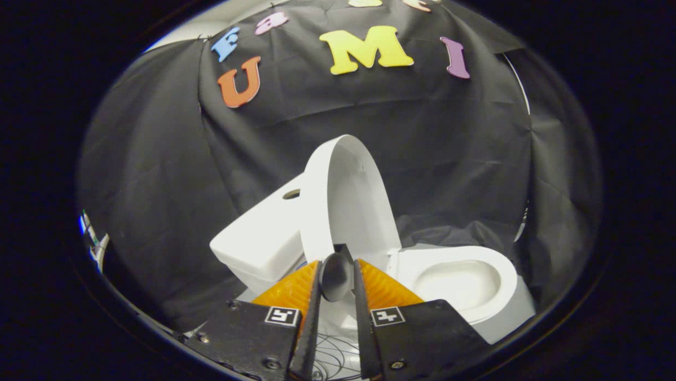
How far into the scene is the tank seen at 260,233, counting from the camera?
A: 32.8cm B: 21.6cm
B
How far is the tank seen at 260,233 from the surface at 236,208?
A: 57.0cm B: 120.8cm C: 39.2cm D: 83.0cm
B
camera distance: the surface at 433,112 less than the surface at 236,208?
A: No B: Yes
B
Could you estimate how far the surface at 207,250 is from the camera?
A: 44.0cm B: 93.7cm C: 20.7cm
B
